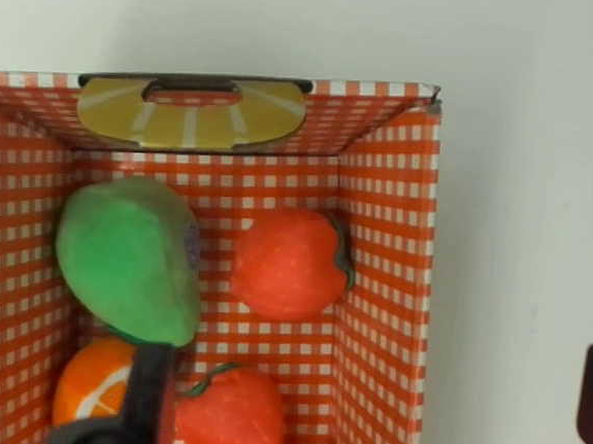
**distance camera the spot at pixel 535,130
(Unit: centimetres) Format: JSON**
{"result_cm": 38.8}

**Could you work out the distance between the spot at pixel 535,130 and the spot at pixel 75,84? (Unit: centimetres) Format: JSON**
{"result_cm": 22.8}

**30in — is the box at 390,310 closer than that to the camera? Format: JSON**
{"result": true}

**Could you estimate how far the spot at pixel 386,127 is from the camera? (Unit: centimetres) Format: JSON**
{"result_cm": 31.2}

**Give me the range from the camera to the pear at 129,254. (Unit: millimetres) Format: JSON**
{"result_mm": 314}

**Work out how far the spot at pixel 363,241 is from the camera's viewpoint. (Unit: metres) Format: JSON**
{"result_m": 0.341}

